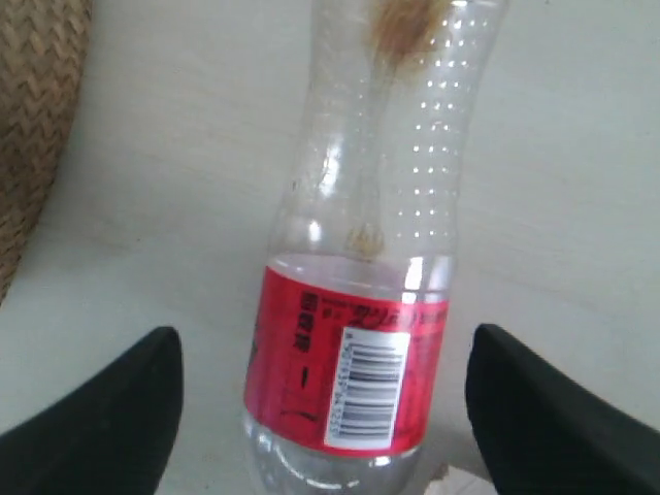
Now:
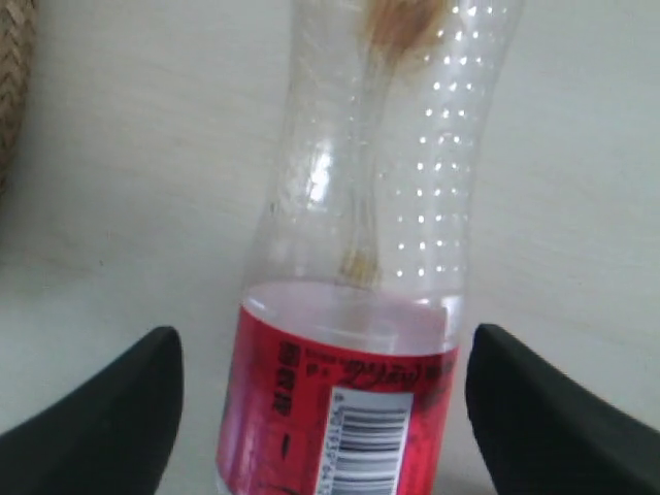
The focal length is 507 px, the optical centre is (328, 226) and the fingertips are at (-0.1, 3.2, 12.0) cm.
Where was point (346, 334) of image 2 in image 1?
[355, 284]
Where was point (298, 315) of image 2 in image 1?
[315, 271]
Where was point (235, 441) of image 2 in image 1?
[262, 377]
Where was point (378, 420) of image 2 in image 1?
[381, 355]
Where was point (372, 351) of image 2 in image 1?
[376, 297]
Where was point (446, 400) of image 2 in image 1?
[438, 345]
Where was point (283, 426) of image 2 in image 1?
[302, 361]
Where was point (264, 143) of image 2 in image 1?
[286, 134]
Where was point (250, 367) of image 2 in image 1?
[275, 314]
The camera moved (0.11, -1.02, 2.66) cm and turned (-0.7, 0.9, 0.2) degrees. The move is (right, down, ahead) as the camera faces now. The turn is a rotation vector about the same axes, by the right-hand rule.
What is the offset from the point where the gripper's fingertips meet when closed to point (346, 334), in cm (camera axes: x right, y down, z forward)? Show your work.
In image 1: (355, 284)
Lens distortion: small
With the camera's turn undone = (355, 284) rotated by (0.7, -0.9, -0.2) degrees = (347, 278)
Disparity in y = 278 − 334 = -56 px
Pixels from centre = 278 − 226 = 52 px
Depth = (focal length × move down − pixels from centre × move ahead) ÷ disparity = (507 × (-1.02) − 52 × 2.66) ÷ (-56) = (-517.14 − 138.32) ÷ (-56) = -655.46 ÷ (-56) = 11.7 cm
Right of the camera = (x − centre x) × depth ÷ focal length = (346 − 328) × 11.7 ÷ 507 = 0.4 cm
Down from the camera = (y − centre y) × depth ÷ focal length = (334 − 226) × 11.7 ÷ 507 = 2.5 cm
From the fingertips = (right, down, depth) − fingertips = (0.4, 2.5, 11.7) − (-0.1, 3.2, 12.0) = (0.5, -0.7, -0.3) cm
Between the fingers? yes
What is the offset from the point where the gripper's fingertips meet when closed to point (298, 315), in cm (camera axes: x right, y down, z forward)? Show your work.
In image 1: (315, 271)
Lens distortion: small
With the camera's turn undone = (315, 271) rotated by (0.7, -0.9, -0.2) degrees = (307, 265)
Disparity in y = 265 − 315 = -50 px
Pixels from centre = 265 − 226 = 39 px
Depth = (focal length × move down − pixels from centre × move ahead) ÷ disparity = (507 × (-1.02) − 39 × 2.66) ÷ (-50) = (-517.14 − 103.74) ÷ (-50) = -620.88 ÷ (-50) = 12.4 cm
Right of the camera = (x − centre x) × depth ÷ focal length = (298 − 328) × 12.4 ÷ 507 = -0.7 cm
Down from the camera = (y − centre y) × depth ÷ focal length = (315 − 226) × 12.4 ÷ 507 = 2.2 cm
From the fingertips = (right, down, depth) − fingertips = (-0.7, 2.2, 12.4) − (-0.1, 3.2, 12.0) = (-0.6, -1.0, 0.4) cm
Between the fingers? maybe
